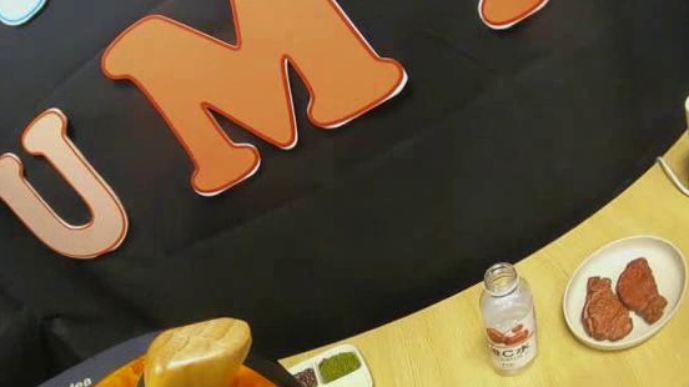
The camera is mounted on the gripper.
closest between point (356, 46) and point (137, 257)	Point (356, 46)
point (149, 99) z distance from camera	507 mm
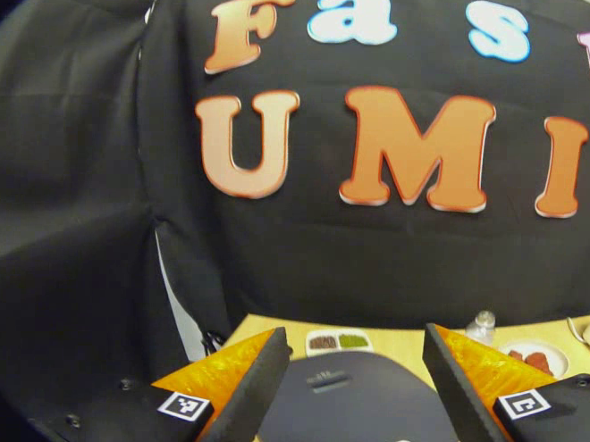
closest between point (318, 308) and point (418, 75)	Point (418, 75)
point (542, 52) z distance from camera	391 mm
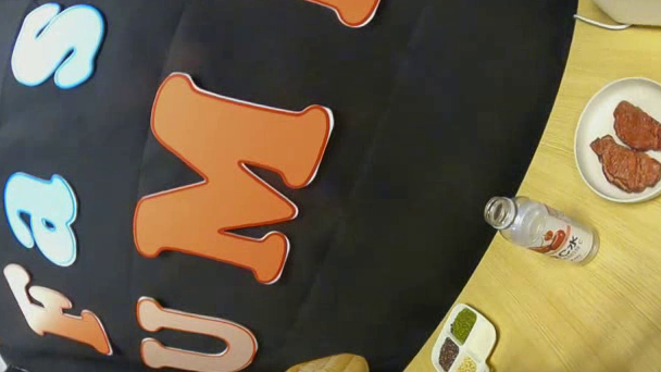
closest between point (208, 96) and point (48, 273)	Point (208, 96)
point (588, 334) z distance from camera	321 mm
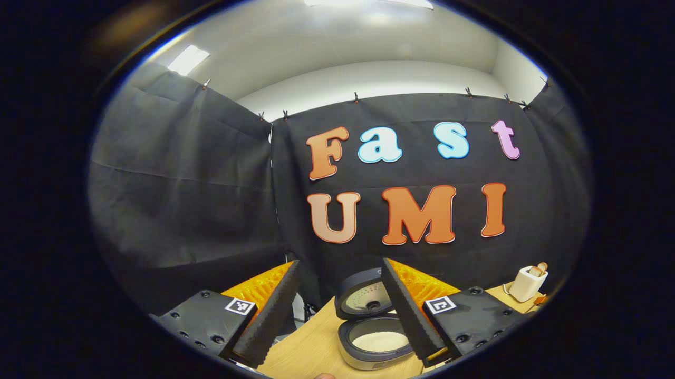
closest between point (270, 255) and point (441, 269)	Point (441, 269)
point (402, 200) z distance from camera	722 mm
